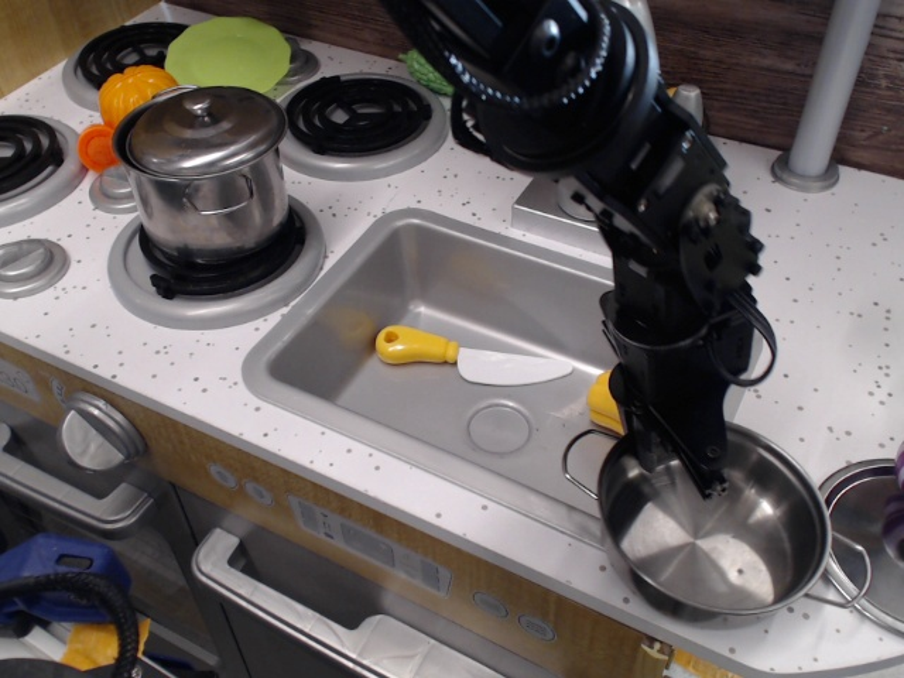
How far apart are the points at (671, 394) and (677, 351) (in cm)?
3.9
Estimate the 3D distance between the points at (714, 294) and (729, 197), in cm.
4.5
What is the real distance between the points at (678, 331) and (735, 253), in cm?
3.8
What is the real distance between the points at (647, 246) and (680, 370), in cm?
6.3
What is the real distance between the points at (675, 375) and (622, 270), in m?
0.06
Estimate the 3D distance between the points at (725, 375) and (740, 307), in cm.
4.2
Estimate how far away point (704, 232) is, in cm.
27.5
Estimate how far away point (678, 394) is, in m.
0.36
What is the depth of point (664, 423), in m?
0.36
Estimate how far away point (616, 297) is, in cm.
33.4
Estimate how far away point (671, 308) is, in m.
0.31
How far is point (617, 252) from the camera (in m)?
0.31
